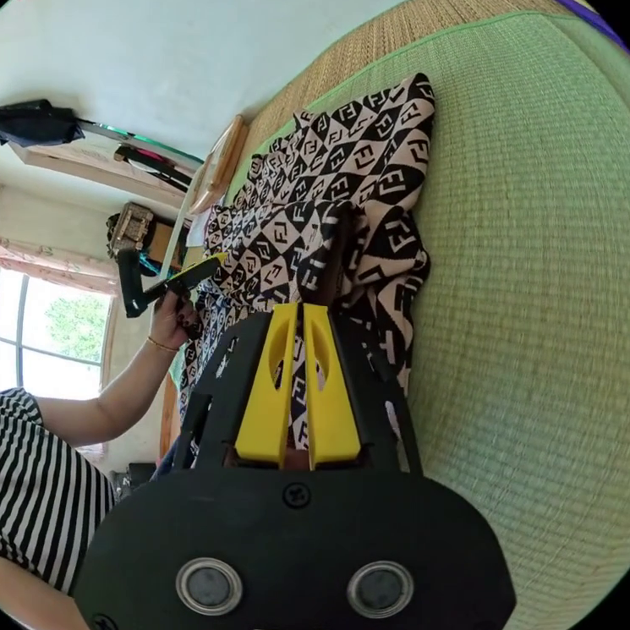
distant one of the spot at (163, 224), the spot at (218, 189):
The spot at (163, 224)
